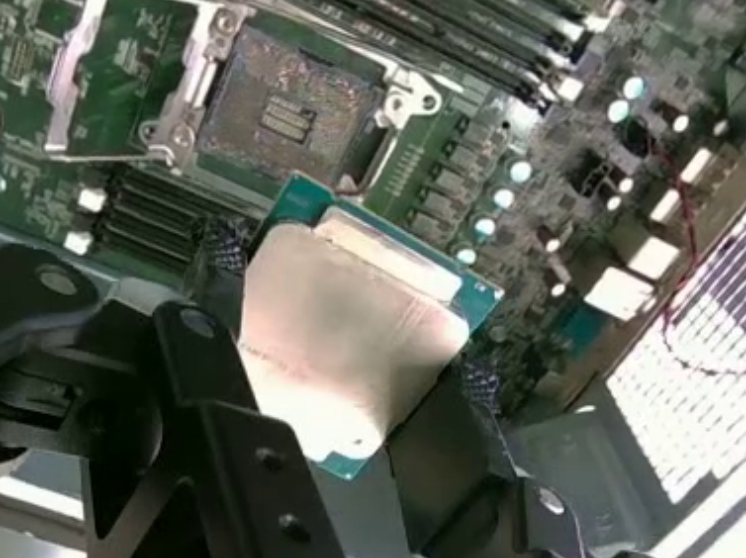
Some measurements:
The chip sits 0.30 meters from the camera.
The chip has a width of 0.06 meters.
